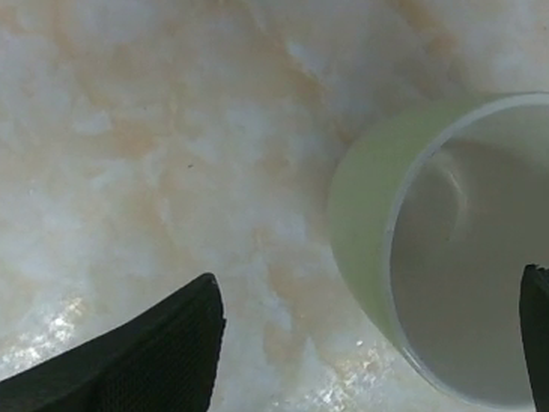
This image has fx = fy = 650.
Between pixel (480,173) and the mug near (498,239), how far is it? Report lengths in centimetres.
2.7

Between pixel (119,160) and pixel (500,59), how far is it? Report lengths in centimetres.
15.0

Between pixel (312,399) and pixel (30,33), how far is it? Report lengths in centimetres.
16.7

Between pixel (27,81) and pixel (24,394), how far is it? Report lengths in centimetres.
16.6

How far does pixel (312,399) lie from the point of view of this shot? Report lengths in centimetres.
26.1

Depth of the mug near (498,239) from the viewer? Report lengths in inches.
9.2

